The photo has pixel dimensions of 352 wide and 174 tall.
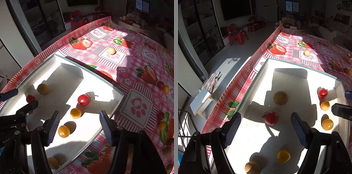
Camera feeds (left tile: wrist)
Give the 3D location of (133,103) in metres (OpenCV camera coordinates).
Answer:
(0.102, 0.033, 0.156)

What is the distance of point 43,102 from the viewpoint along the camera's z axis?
6.54 inches

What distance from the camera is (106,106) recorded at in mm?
156

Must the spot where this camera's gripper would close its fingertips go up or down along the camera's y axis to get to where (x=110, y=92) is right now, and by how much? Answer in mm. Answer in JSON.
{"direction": "up", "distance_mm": 33}

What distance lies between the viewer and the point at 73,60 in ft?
0.778

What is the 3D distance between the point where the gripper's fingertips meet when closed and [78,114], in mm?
13

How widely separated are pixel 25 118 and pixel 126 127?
0.179m

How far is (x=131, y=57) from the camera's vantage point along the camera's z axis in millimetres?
233

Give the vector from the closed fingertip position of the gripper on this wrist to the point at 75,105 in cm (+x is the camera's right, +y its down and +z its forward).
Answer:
(-1.3, -0.7, 3.3)

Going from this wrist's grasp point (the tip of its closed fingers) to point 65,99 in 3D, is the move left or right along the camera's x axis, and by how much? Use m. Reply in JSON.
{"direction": "left", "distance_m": 0.034}

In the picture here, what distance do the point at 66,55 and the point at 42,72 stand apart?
96 mm

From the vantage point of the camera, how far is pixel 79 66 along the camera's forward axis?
175mm

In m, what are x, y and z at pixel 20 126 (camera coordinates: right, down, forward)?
(-0.090, 0.053, 0.074)

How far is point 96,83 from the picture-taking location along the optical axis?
0.168 metres

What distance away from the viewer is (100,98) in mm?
165

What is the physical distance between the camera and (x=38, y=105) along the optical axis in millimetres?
163

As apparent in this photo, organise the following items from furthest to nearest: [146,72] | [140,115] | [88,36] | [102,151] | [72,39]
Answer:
[88,36], [72,39], [146,72], [140,115], [102,151]

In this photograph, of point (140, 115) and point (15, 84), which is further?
point (15, 84)

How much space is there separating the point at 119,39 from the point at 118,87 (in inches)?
10.12

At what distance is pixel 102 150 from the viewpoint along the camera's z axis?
0.373 feet

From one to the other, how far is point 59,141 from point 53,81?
0.142 m

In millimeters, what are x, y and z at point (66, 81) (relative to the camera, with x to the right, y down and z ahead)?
(-49, -13, 191)

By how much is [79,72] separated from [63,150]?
168mm

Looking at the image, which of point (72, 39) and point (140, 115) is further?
point (72, 39)

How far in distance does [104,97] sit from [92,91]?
29mm

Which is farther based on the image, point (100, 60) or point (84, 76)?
point (100, 60)

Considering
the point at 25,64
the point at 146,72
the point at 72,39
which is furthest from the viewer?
the point at 25,64
